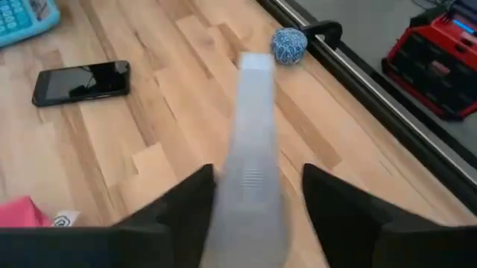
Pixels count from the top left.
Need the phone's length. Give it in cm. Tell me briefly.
The longest side of the phone is approximately 15.4 cm.
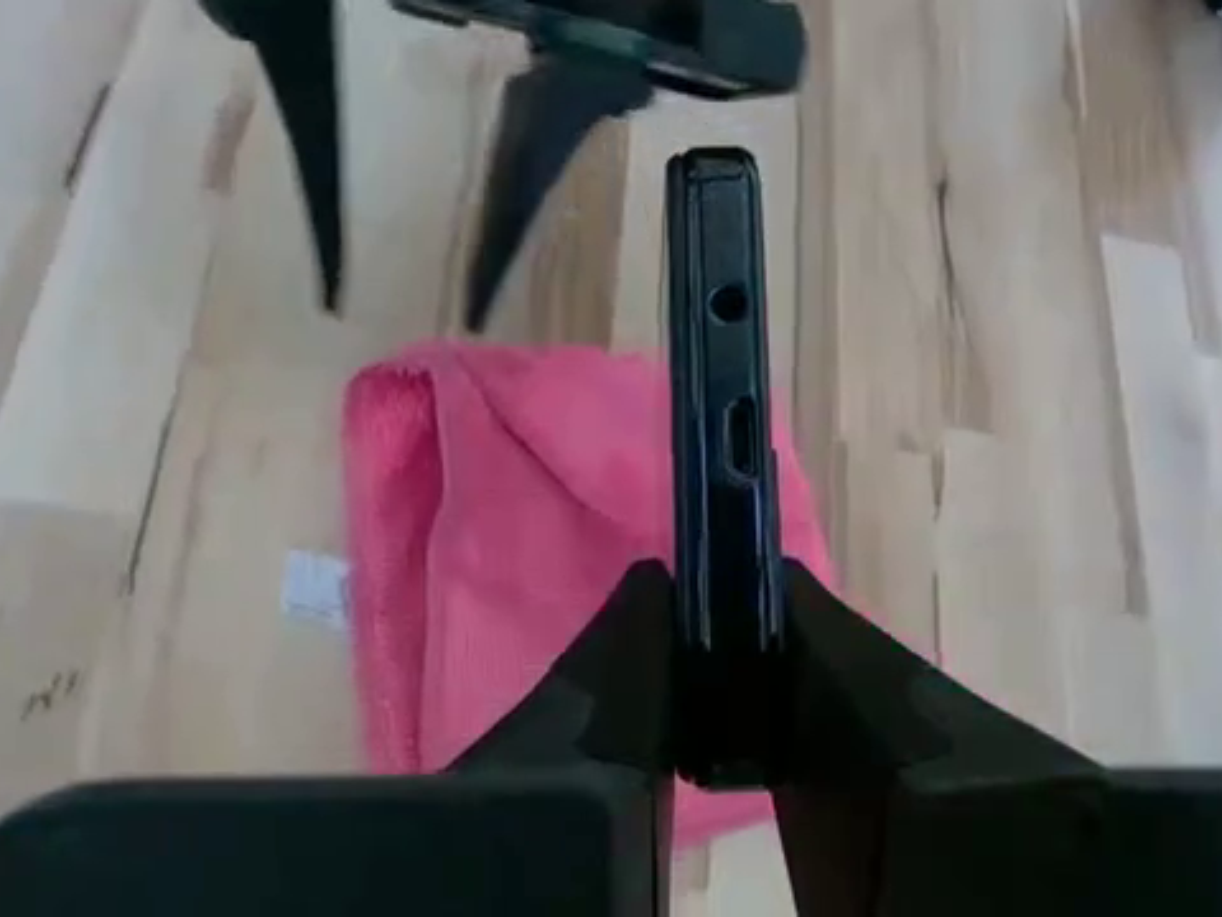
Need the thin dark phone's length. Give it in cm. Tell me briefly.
The longest side of the thin dark phone is approximately 6.9 cm.
